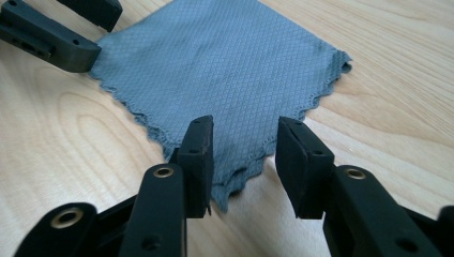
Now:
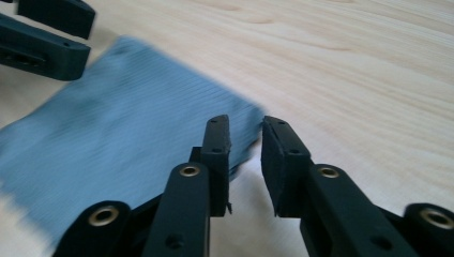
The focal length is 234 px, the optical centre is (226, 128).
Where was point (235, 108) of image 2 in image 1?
[319, 50]
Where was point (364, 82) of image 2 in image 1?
[440, 49]
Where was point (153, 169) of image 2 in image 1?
[245, 87]
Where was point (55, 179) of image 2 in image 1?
[155, 81]
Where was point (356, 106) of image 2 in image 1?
[430, 67]
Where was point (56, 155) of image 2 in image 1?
[154, 63]
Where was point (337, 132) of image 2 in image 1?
[413, 84]
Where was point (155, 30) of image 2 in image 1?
out of view
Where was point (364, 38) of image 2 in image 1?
[441, 12]
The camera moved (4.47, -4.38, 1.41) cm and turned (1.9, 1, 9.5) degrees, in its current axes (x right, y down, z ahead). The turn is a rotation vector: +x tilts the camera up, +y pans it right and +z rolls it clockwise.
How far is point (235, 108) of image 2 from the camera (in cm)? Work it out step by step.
In image 1: (319, 50)
Lens distortion: small
Without the rotation = (319, 50) rotated by (-1.9, -1, -9.5) degrees = (300, 45)
Parallax in x = 300 − 235 = 65 px
Pixels from centre = 300 − 226 = 74 px
Depth = (focal length × move right − pixels from centre × move ahead) ÷ parallax = (234 × 4.47 − 74 × 1.41) ÷ 65 = (1045.98 − 104.34) ÷ 65 = 941.64 ÷ 65 = 14.5 cm
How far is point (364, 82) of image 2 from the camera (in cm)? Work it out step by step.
In image 1: (440, 49)
Lens distortion: small
Without the rotation = (440, 49) rotated by (-1.9, -1, -9.5) degrees = (415, 26)
Parallax in y = 26 − 82 = -56 px
Pixels from centre = 26 − 128 = -102 px
Depth = (focal length × move down − pixels from centre × move ahead) ÷ parallax = (234 × (-4.38) − (-102) × 1.41) ÷ (-56) = (-1024.92 − (-143.82)) ÷ (-56) = -881.1 ÷ (-56) = 15.7 cm
